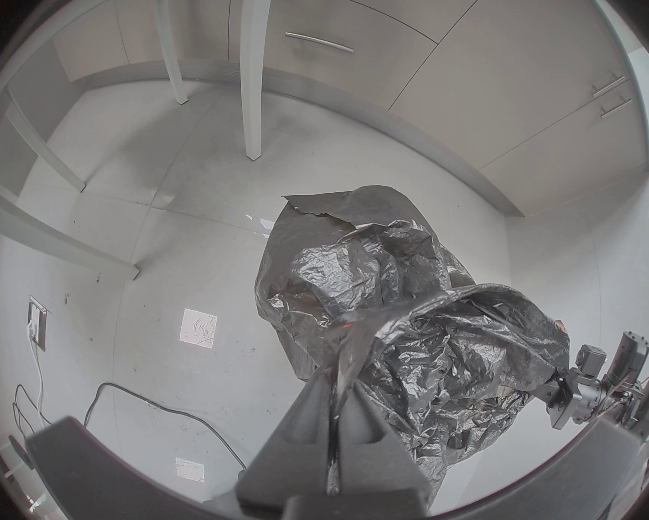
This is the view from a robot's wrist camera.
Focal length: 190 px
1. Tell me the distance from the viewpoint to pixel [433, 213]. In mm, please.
551 millimetres
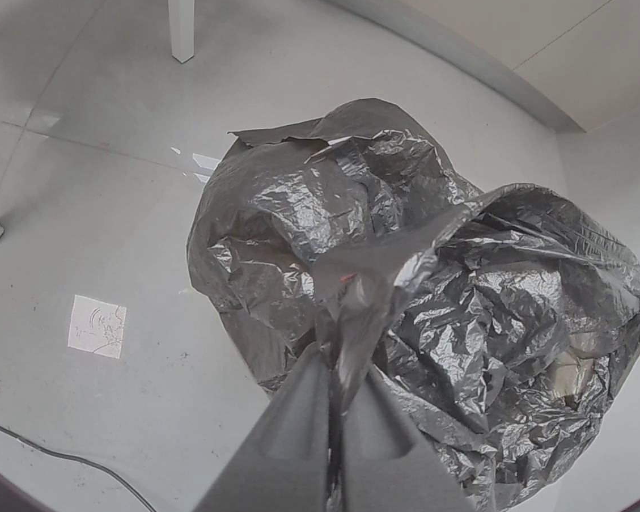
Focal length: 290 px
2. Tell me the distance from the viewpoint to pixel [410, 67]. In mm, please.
538 millimetres
